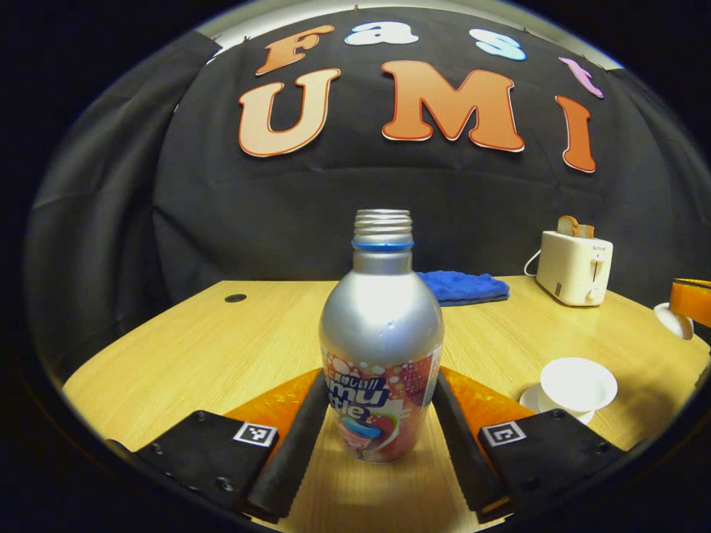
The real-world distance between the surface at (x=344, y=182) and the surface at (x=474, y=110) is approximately 362 mm.
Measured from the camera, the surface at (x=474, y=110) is 373 mm away.
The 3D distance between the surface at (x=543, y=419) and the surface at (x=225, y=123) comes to 750 mm.
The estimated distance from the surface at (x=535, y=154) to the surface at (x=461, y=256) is 357 mm.
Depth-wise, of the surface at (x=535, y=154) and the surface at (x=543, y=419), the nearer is the surface at (x=543, y=419).
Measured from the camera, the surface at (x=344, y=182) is 467 mm away.
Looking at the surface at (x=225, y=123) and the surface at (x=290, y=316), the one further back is the surface at (x=225, y=123).
